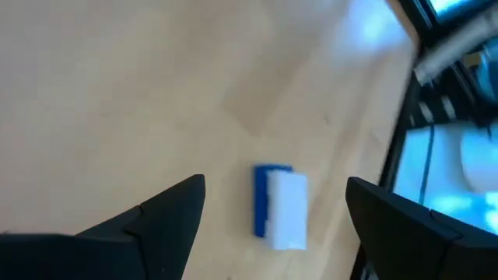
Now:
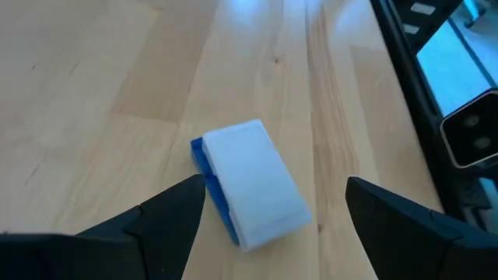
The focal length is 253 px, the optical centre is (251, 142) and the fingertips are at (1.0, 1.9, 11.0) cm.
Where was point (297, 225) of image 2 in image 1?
[299, 248]
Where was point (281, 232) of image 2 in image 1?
[292, 248]
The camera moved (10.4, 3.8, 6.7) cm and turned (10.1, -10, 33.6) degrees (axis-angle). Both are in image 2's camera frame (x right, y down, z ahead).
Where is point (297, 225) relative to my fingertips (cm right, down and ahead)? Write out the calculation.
Same point in image 1: (299, 248)
Lens distortion: small
Without the rotation = (299, 248) rotated by (-10.1, 10, -33.6) degrees = (425, 246)
Shift in x = 425 − 297 = 128 px
Pixels from centre = 425 − 251 = 174 px
Depth = (focal length × move right − pixels from centre × move ahead) ÷ shift = (253 × 10.4 − 174 × 6.7) ÷ 128 = (2631.2 − 1165.8) ÷ 128 = 1465.4 ÷ 128 = 11.4 cm
Right of the camera = (x − centre x) × depth ÷ focal length = (297 − 251) × 11.4 ÷ 253 = 2.1 cm
Down from the camera = (y − centre y) × depth ÷ focal length = (225 − 142) × 11.4 ÷ 253 = 3.7 cm
Offset = (right, down, depth) − fingertips = (2.1, 3.7, 11.4) − (1.0, 1.9, 11.0) = (1.1, 1.8, 0.4) cm
Between the fingers? no
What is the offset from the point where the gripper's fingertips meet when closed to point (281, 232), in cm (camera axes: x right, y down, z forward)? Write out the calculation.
Same point in image 1: (292, 248)
Lens distortion: small
Without the rotation = (292, 248) rotated by (-10.1, 10, -33.6) degrees = (418, 250)
Shift in x = 418 − 281 = 137 px
Pixels from centre = 418 − 251 = 167 px
Depth = (focal length × move right − pixels from centre × move ahead) ÷ shift = (253 × 10.4 − 167 × 6.7) ÷ 137 = (2631.2 − 1118.9) ÷ 137 = 1512.3 ÷ 137 = 11.0 cm
Right of the camera = (x − centre x) × depth ÷ focal length = (281 − 251) × 11.0 ÷ 253 = 1.3 cm
Down from the camera = (y − centre y) × depth ÷ focal length = (232 − 142) × 11.0 ÷ 253 = 3.9 cm
Offset = (right, down, depth) − fingertips = (1.3, 3.9, 11.0) − (1.0, 1.9, 11.0) = (0.3, 2.0, 0.0) cm
Between the fingers? no
